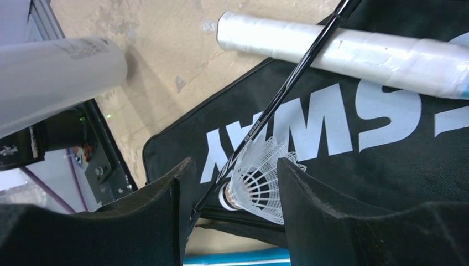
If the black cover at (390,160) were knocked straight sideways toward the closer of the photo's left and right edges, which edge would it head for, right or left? Right
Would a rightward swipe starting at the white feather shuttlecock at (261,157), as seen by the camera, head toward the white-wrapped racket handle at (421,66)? Yes
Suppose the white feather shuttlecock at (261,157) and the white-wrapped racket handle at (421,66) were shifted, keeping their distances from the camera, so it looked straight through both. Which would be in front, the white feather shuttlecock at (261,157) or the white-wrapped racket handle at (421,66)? The white-wrapped racket handle
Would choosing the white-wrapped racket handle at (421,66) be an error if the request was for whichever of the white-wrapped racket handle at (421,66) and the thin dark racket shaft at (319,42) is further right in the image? No
